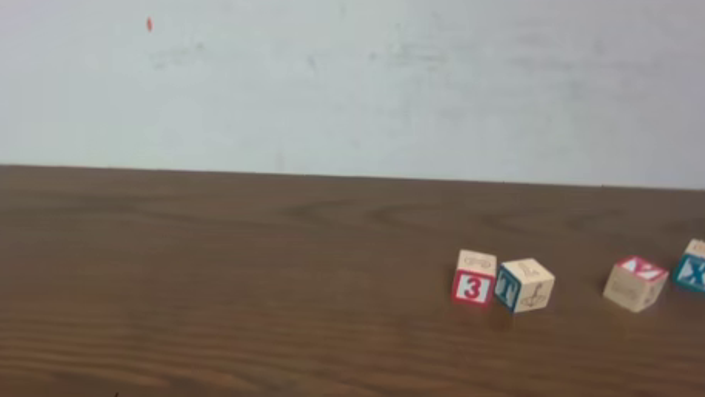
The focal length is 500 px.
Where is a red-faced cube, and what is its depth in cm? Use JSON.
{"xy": [475, 264], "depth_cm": 39.1}
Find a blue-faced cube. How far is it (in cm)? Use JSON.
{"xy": [698, 274], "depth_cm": 41.0}
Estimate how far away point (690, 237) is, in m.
0.494
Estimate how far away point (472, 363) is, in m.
0.341
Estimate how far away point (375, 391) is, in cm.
32.0
